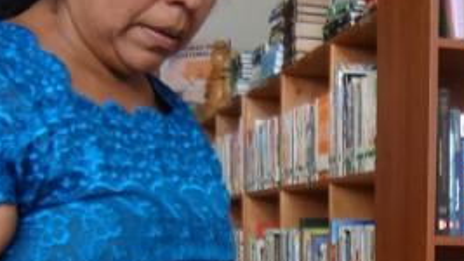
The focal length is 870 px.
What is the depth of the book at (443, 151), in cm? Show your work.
Endpoints: (443, 87), (441, 233)
Actual size ≈ 30.6 cm
Size in pixels = √((443 - 441)² + (233 - 87)²) = 146 px
Distance = focal length · actual size / size in pixels = 870 · 30.6 / 146 = 182.3 cm
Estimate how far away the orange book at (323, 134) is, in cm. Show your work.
Endpoints: (322, 94), (322, 175)
Actual size ≈ 25.5 cm
Size in pixels = 175 - 94 = 81 px
Distance = focal length · actual size / size in pixels = 870 · 25.5 / 81 = 273.9 cm
